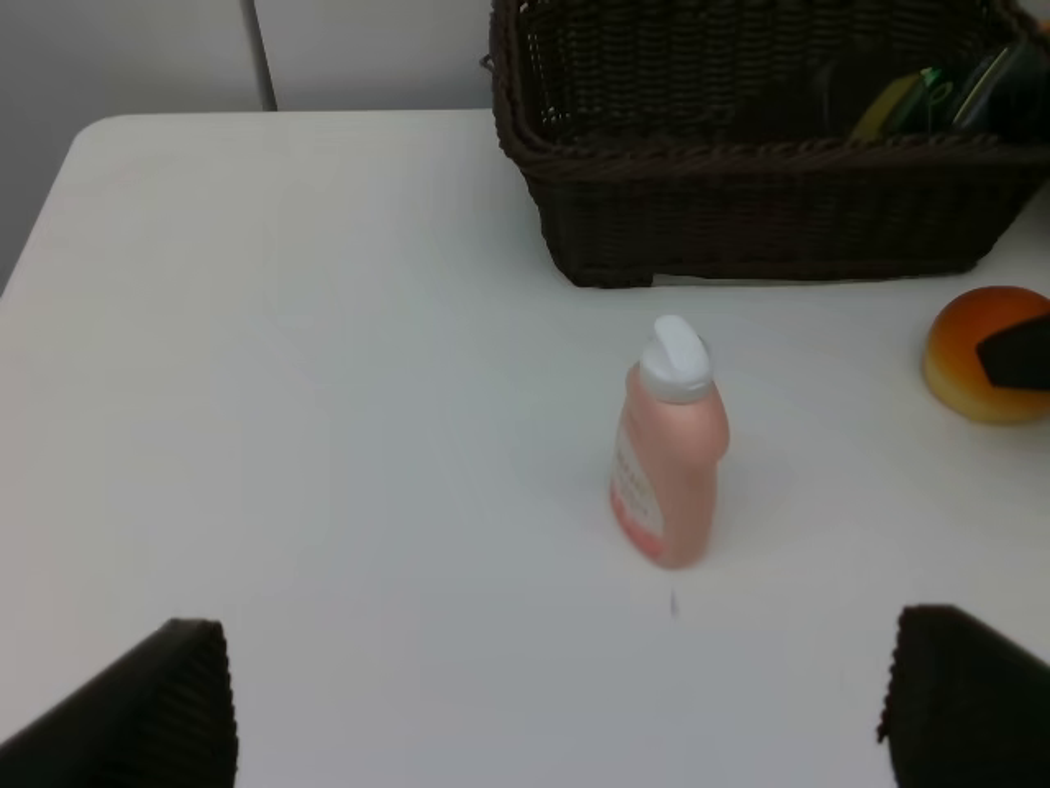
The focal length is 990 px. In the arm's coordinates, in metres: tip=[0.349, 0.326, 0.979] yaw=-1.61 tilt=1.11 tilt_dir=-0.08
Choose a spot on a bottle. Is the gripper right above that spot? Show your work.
Bottle: at (671, 445)
Where the gripper would land: below the image
Gap right in the image ≈ 0.062 m
Gap up in the image ≈ 0.168 m
Image right, in the arm's axes = (cos(yaw), sin(yaw)) = (cos(-1.61), sin(-1.61)) = (-0.039, -0.999)
Image up, in the arm's axes = (-sin(yaw), cos(yaw)) = (0.999, -0.039)
Move = gap right * image right + gap up * image up = 0.062 * (-0.039, -0.999) + 0.168 * (0.999, -0.039) = (0.165, -0.068) m
New position = tip + move = (0.349, 0.326) + (0.165, -0.068) = (0.514, 0.258) m
Length of the move = sqrt(0.165^2 + (-0.068)^2) = 0.178 m
Lined up (within 0.02 m)? 0.178 >= 0.02, so no
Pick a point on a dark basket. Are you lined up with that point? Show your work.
Dark basket: at (739, 197)
Where the gripper would land: below the image
Gap right in the image ≈ 0.114 m
Gap up in the image ≈ 0.331 m
Image right, in the arm's axes = (cos(yaw), sin(yaw)) = (cos(-1.61), sin(-1.61)) = (-0.039, -0.999)
Image up, in the arm's axes = (-sin(yaw), cos(yaw)) = (0.999, -0.039)
Move = gap right * image right + gap up * image up = 0.114 * (-0.039, -0.999) + 0.331 * (0.999, -0.039) = (0.326, -0.127) m
New position = tip + move = (0.349, 0.326) + (0.326, -0.127) = (0.675, 0.199) m
Length of the move = sqrt(0.326^2 + (-0.127)^2) = 0.350 m
Lined up (within 0.02 m)? 0.350 >= 0.02, so no
